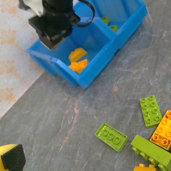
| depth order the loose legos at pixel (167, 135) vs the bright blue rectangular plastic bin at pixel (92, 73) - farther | bright blue rectangular plastic bin |
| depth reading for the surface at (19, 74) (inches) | 24 |
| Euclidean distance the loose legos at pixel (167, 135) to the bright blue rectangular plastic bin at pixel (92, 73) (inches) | 9 |
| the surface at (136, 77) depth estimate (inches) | 15 |
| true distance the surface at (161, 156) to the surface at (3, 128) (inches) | 19 |
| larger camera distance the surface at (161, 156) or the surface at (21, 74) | surface at (21, 74) |
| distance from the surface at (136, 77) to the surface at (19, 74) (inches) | 16 |
